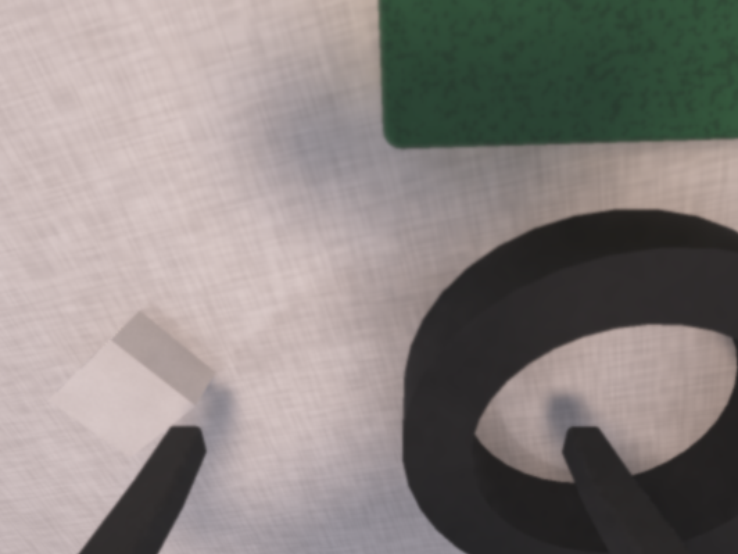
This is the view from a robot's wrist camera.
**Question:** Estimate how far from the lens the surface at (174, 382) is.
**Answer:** 0.133 meters.

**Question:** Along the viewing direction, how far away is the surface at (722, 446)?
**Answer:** 0.135 meters.

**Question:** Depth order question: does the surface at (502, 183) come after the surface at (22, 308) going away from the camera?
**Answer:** No.

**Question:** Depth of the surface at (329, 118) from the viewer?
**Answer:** 0.111 meters.

